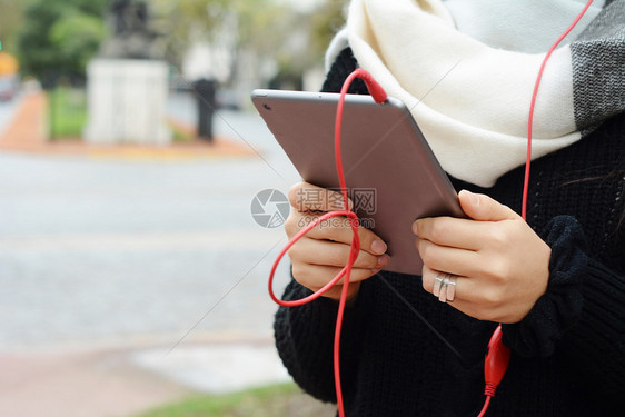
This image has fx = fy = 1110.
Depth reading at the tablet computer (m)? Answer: 0.759
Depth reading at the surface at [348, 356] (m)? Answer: 0.936
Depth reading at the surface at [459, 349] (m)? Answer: 0.874
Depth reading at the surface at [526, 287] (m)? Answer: 0.752
